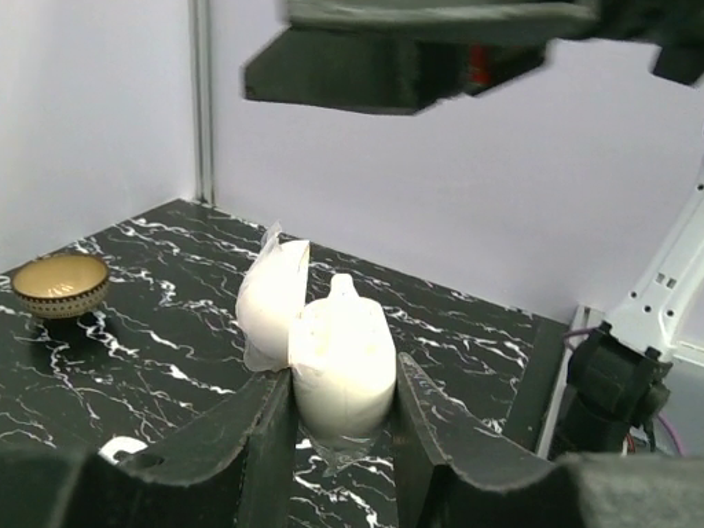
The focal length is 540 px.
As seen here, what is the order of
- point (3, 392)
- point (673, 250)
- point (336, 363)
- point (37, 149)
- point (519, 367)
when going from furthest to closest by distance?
1. point (37, 149)
2. point (519, 367)
3. point (3, 392)
4. point (673, 250)
5. point (336, 363)

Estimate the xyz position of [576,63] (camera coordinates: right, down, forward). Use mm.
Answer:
(296, -263, 719)

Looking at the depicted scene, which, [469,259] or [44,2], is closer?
[44,2]

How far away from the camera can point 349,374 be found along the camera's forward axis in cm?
11.4

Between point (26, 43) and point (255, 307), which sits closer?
point (255, 307)

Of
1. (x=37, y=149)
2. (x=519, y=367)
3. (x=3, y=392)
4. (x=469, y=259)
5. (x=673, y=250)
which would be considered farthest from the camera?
(x=469, y=259)

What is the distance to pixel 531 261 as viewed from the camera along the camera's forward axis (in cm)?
85.3

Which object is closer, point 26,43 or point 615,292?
point 26,43

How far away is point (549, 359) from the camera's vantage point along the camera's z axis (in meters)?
0.718

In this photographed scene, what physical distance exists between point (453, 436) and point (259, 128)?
953mm

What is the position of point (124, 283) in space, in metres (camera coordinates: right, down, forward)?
(-0.327, 0.029, 0.766)

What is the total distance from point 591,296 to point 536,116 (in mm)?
290

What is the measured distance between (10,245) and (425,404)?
0.828m

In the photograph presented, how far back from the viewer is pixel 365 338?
4.70 inches

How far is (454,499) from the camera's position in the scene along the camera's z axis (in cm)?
5.9

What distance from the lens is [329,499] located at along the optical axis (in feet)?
1.603

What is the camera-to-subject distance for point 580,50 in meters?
0.711

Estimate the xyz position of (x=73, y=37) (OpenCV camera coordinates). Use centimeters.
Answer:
(-38.6, -31.3, 75.3)

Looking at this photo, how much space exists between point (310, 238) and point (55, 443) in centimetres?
60.1

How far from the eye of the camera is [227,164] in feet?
3.430

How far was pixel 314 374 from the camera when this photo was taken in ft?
0.377

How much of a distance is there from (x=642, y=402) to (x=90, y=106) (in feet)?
2.693

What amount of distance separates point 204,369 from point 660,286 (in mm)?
486
